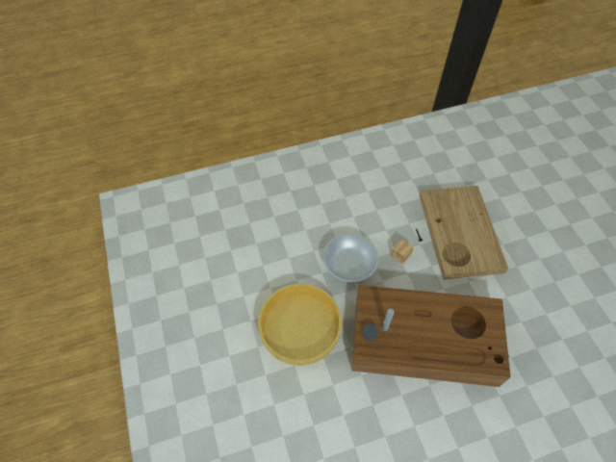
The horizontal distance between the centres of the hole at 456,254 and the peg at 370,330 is 0.219m.
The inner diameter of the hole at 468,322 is 0.051m.
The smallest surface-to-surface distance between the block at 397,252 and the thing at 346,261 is 0.026m.
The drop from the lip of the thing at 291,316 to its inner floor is 0.025m.
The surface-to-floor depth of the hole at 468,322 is 0.025m.
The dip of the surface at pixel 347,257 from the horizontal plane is 0°.
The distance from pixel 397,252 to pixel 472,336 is 0.175m.
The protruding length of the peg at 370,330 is 0.012m.
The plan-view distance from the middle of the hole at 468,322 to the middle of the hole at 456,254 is 0.134m.
